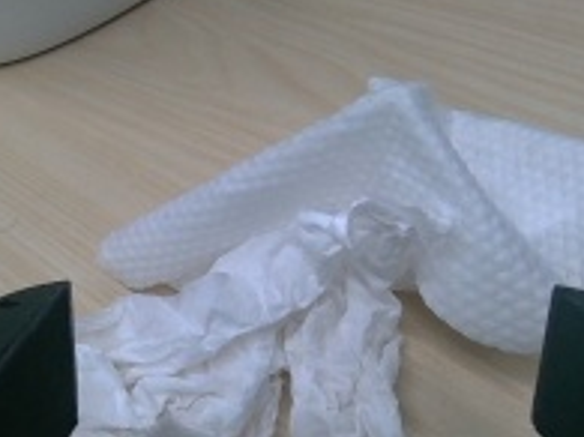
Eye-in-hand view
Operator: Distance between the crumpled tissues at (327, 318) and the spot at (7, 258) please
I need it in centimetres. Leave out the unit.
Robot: 10.4
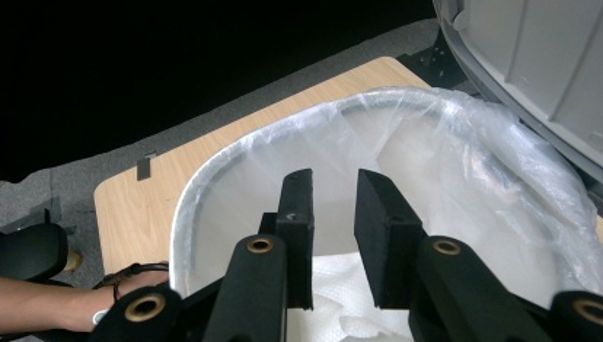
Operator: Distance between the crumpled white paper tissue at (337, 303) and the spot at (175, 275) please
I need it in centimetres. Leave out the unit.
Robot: 16.8
